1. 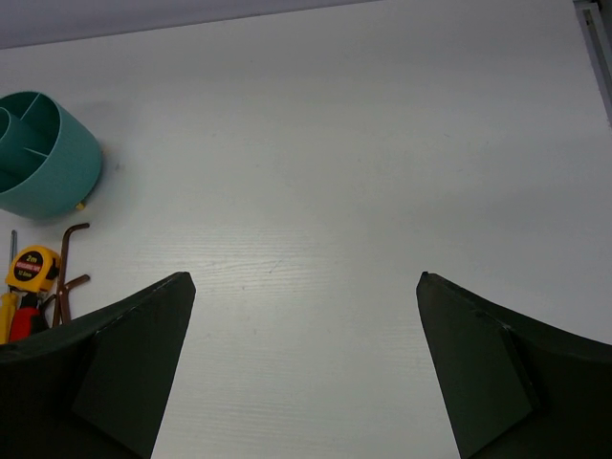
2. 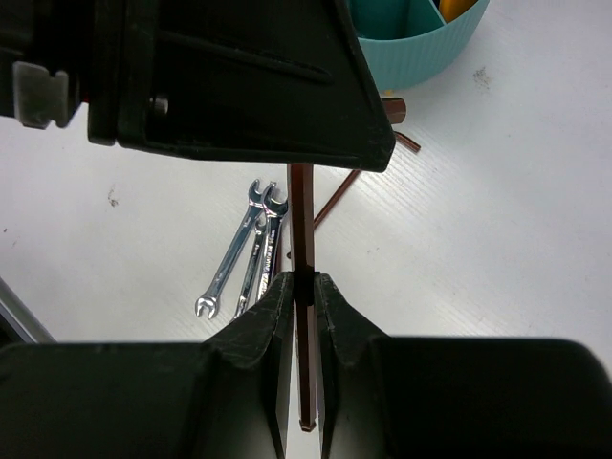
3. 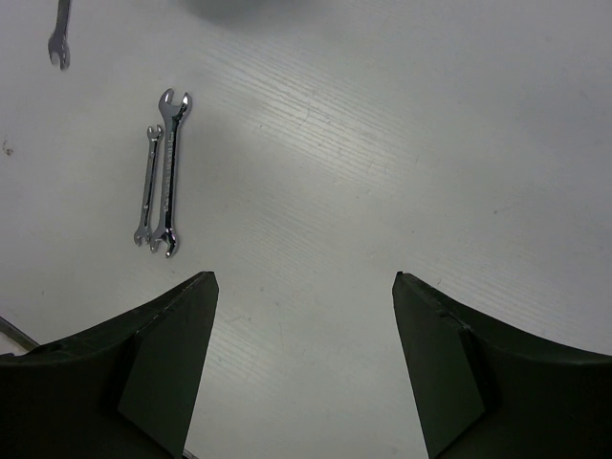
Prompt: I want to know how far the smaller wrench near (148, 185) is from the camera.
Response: 33 centimetres.

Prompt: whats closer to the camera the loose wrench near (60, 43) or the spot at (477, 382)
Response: The spot at (477, 382) is nearer the lens.

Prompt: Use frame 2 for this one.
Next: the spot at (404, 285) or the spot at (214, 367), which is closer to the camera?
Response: The spot at (214, 367), I think.

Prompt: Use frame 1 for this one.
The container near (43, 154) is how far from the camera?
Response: Depth: 44 centimetres.

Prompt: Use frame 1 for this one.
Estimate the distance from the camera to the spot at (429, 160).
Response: Somewhere near 44 centimetres.

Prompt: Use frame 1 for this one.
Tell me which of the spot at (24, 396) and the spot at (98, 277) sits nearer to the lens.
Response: The spot at (24, 396), I think.

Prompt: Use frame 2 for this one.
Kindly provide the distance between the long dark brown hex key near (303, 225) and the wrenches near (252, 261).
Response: The distance is about 21 centimetres.

